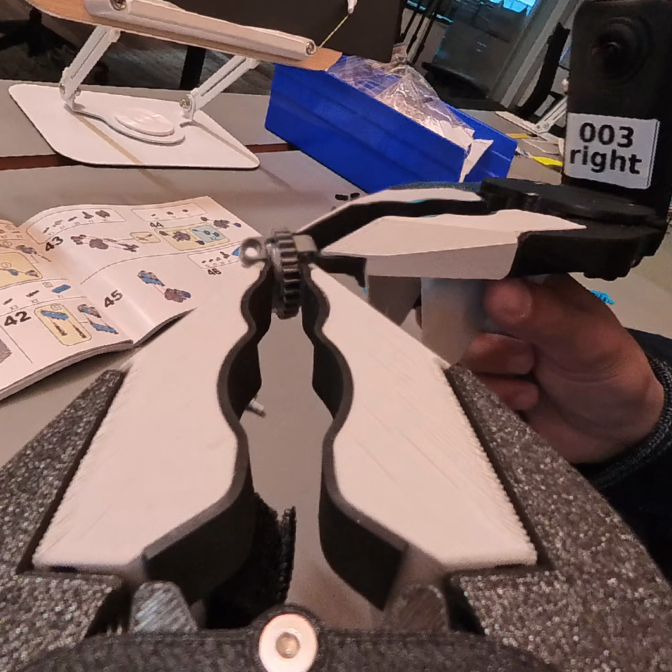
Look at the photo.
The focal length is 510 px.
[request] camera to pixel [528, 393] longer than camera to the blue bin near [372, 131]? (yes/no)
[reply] No.
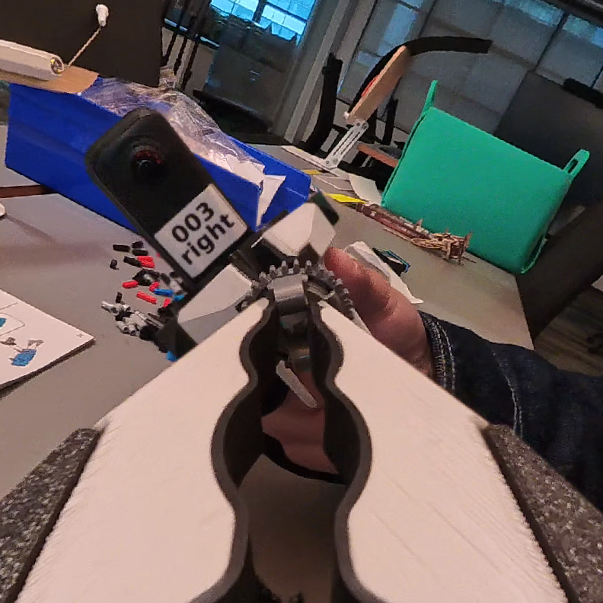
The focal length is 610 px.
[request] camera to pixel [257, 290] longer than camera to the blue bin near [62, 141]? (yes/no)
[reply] No.
